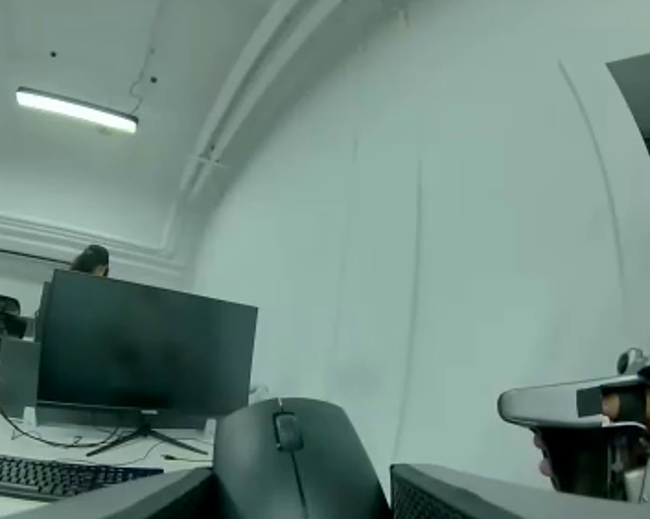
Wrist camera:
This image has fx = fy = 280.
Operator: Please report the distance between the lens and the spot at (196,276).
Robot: 3177 mm
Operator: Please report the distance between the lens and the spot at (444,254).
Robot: 704 mm
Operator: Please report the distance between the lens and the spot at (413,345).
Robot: 675 mm
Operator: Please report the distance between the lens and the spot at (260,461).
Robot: 76 mm
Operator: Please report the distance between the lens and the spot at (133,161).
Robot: 2865 mm
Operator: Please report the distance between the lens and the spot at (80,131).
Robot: 2446 mm
